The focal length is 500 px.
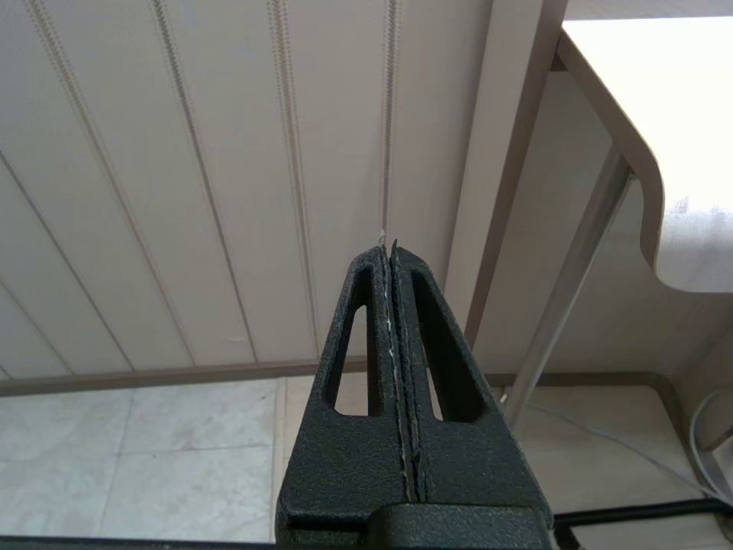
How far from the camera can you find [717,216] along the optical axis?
0.857 ft

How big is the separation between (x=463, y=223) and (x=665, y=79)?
1.269 feet

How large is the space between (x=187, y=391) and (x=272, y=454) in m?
0.237

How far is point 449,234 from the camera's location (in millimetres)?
795

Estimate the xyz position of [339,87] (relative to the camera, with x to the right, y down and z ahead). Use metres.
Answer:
(-0.034, -0.225, 0.597)

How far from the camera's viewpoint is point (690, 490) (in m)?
0.898

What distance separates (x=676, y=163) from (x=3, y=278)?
94.9cm

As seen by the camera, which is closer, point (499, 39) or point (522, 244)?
point (499, 39)

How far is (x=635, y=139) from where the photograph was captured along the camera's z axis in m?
0.288

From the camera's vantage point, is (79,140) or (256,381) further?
(256,381)

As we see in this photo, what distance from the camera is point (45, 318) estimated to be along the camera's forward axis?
0.892 meters

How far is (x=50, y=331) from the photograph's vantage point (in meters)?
0.921

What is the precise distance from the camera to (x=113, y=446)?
935 mm

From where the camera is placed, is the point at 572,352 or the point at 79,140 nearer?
the point at 79,140

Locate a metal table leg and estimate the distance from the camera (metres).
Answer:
(567, 282), 0.483 metres

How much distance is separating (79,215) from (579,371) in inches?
38.15

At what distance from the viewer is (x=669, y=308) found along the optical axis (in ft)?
2.874

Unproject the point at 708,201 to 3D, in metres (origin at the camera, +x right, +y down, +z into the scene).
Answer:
(0.175, -0.038, 0.261)
